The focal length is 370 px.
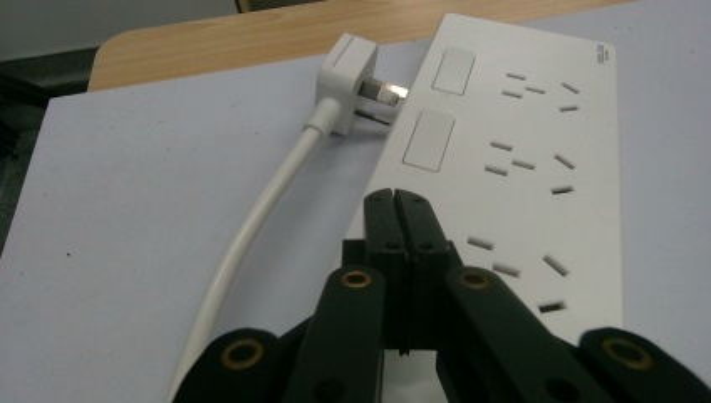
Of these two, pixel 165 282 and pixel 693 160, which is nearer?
pixel 165 282

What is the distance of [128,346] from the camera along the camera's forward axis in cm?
12.5

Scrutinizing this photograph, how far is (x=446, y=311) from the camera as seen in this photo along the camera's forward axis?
7.0 cm

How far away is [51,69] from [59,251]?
53.52 inches

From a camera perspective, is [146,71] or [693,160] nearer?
[693,160]

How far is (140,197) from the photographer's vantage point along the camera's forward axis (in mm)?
159

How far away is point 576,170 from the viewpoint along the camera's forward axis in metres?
0.133

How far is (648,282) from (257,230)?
14.6 cm

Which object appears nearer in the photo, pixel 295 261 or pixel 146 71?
pixel 295 261

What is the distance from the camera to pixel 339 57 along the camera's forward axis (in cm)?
15.4

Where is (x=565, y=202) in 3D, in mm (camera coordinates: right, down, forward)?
(73, 0, 126)

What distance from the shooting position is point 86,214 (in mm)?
154

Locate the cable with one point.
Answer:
[260,220]

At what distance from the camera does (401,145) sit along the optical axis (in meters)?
0.140

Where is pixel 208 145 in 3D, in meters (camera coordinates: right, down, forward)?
(-0.071, -0.027, 0.175)

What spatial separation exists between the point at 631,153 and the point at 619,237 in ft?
0.249

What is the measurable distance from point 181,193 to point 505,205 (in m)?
0.133

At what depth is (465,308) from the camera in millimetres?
63
